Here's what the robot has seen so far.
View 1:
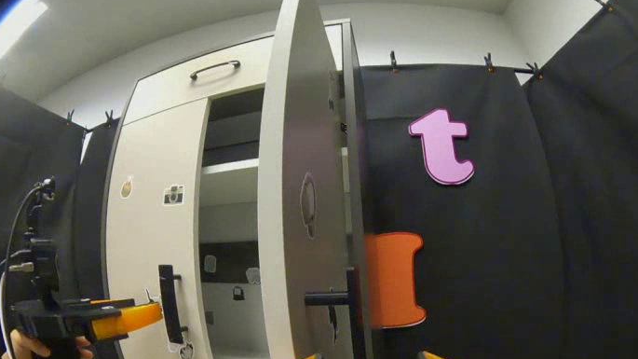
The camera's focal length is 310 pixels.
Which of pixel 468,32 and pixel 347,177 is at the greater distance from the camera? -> pixel 468,32
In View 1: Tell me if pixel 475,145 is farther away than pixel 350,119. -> Yes
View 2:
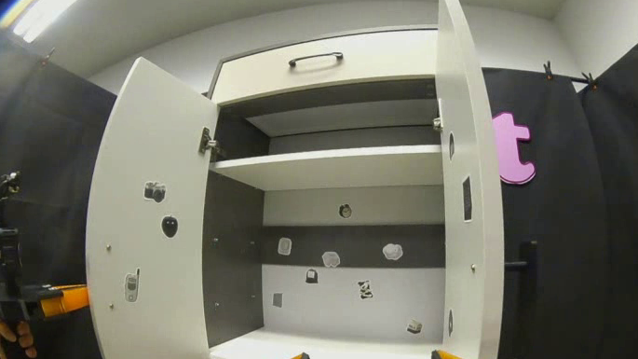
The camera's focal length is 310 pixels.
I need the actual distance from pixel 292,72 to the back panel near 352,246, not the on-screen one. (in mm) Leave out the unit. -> 522
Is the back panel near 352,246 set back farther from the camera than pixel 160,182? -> Yes
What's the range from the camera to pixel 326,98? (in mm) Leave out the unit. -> 634
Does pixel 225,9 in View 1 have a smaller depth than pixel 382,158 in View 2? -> No
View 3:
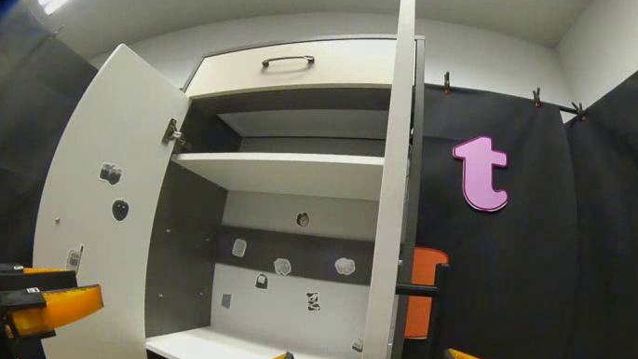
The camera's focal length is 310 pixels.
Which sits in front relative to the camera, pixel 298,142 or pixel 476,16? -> pixel 298,142
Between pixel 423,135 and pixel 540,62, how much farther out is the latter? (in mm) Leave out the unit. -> 652
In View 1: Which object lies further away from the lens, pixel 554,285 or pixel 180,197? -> pixel 554,285
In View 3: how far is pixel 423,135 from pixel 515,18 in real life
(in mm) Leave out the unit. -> 1866
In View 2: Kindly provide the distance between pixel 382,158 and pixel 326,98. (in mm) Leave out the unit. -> 211
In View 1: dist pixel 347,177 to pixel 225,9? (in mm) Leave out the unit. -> 2221
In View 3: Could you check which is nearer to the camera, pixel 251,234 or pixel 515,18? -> pixel 251,234
